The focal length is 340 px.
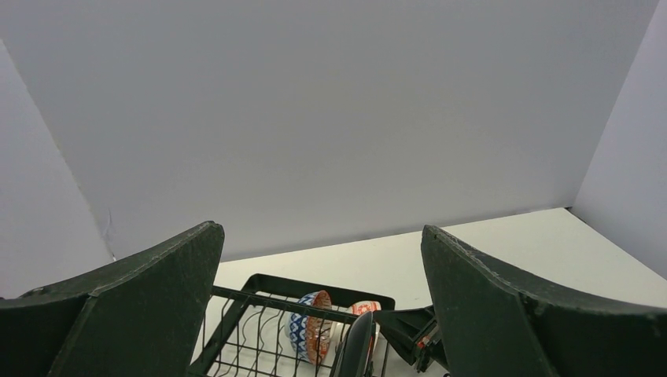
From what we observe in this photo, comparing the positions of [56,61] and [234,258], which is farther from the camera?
[234,258]

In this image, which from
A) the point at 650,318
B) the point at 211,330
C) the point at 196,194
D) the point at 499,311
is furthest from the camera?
the point at 196,194

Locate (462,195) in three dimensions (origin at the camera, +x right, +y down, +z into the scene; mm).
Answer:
(332, 8, 859)

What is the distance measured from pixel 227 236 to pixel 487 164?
2.097ft

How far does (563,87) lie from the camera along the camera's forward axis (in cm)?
75.3

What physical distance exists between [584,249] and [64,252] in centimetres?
108.3

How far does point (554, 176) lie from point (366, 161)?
0.531 m

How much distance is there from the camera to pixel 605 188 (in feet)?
2.851

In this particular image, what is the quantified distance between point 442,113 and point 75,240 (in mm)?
757

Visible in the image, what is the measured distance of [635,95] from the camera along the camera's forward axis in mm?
769

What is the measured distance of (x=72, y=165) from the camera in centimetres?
61.9

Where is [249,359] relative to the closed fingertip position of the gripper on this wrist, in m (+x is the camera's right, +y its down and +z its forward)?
(-0.134, 0.266, 0.424)

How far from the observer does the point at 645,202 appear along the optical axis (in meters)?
0.778

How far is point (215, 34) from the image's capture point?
0.557 meters

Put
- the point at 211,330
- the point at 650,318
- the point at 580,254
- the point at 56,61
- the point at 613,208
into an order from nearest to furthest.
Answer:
1. the point at 650,318
2. the point at 56,61
3. the point at 211,330
4. the point at 580,254
5. the point at 613,208

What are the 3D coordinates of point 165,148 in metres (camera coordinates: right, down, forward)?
(-0.314, -0.085, 0.641)

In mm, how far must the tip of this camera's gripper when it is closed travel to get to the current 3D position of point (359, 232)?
714

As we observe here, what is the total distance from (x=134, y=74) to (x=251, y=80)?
0.190m

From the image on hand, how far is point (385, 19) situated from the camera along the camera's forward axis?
59.8cm

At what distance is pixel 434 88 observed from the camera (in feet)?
2.265

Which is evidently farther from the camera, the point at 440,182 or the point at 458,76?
the point at 440,182

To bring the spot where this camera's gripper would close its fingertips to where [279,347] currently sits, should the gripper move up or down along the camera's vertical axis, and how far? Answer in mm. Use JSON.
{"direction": "down", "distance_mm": 253}

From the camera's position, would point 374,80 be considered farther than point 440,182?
No

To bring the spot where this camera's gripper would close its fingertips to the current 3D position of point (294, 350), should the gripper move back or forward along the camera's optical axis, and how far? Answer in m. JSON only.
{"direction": "forward", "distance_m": 0.416}

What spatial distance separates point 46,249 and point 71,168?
16.3 cm

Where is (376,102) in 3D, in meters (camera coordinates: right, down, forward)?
(0.090, -0.181, 0.681)

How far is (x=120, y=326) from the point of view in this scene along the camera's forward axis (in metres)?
0.080
